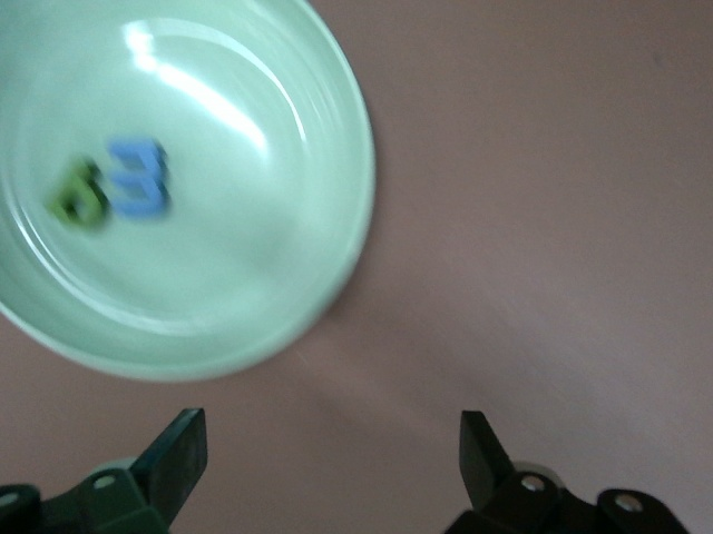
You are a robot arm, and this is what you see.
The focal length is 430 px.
Distance from the jaw tips to the blue E-like letter at (142, 177) along the approach axis? No need to be exact.

Approx. 6cm.

How far the fingers are from the green plate at (322, 267)? No need to be exact.

It measures 8cm.

How much do I need to move up or down, in my own frame, to center the gripper on the blue E-like letter at (142, 177)? No need to be exact.

Go 10cm up.

